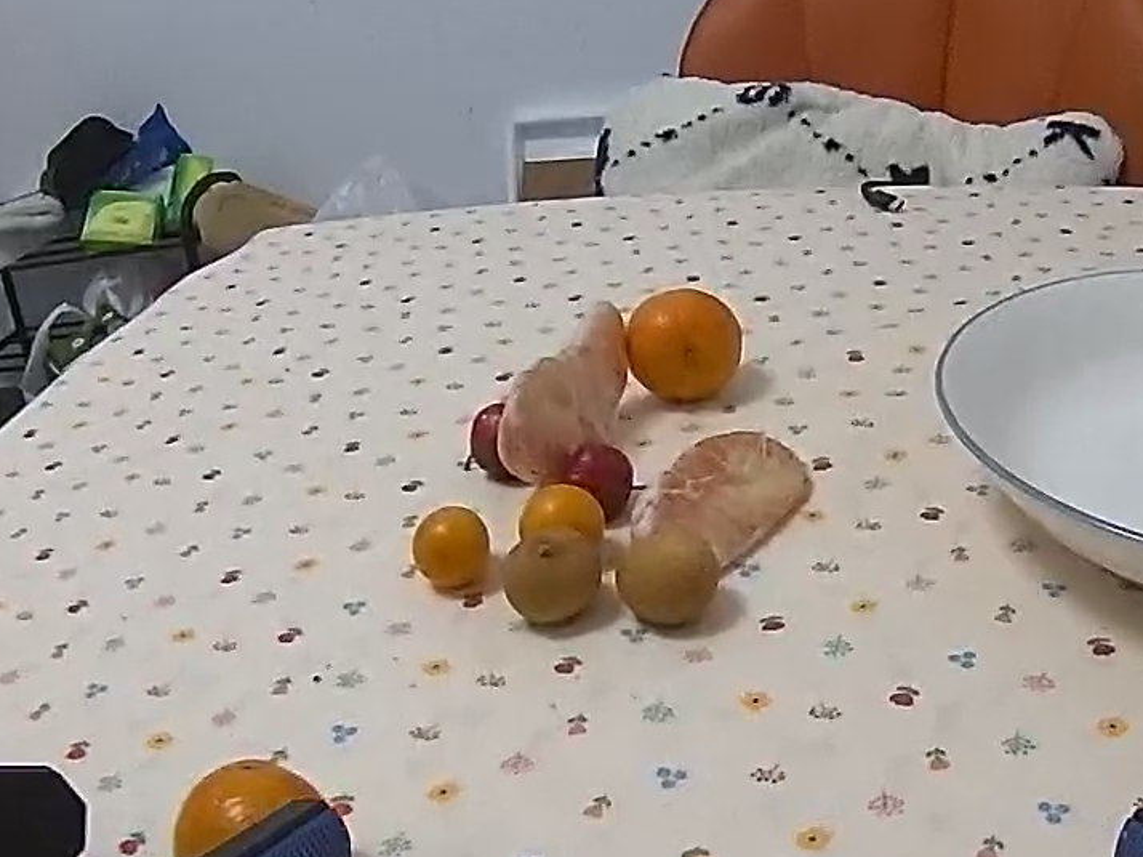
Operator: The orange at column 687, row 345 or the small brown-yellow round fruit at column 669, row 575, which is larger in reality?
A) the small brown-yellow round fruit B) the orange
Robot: B
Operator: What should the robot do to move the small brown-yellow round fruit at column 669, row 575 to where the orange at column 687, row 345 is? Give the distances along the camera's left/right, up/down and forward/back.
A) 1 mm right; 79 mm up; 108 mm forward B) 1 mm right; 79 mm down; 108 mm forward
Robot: A
